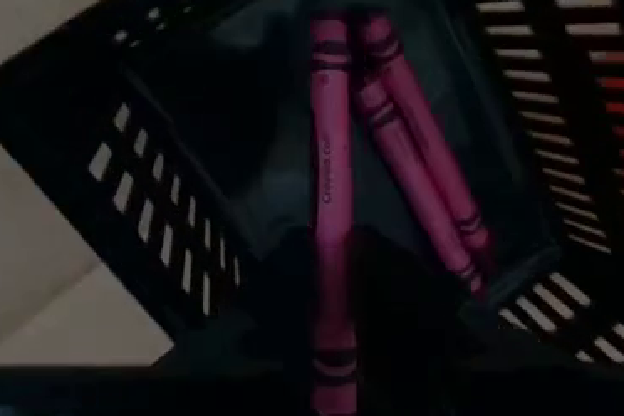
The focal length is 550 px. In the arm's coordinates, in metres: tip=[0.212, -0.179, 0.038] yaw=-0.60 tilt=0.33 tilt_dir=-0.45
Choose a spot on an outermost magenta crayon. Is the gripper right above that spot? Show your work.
Outermost magenta crayon: pixel (334, 165)
Going straight down, the gripper lands at: (273, 176)
Offset right in the image ≈ 0.000 m
Offset up in the image ≈ 0.017 m
Image right, in the arm's axes = (cos(yaw), sin(yaw)) = (cos(-0.60), sin(-0.60)) = (0.825, -0.565)
Image up, in the arm's axes = (-sin(yaw), cos(yaw)) = (0.565, 0.825)
Move = offset right × image right + offset up × image up = 0.000 × (0.825, -0.565) + 0.017 × (0.565, 0.825) = (0.010, 0.014) m
Target = tip + move = (0.212, -0.179) + (0.010, 0.014) = (0.222, -0.165) m
Distance to move = √(0.010² + 0.014²) = 0.017 m
Lined up (within 0.02 m)? 0.017 < 0.02, so yes
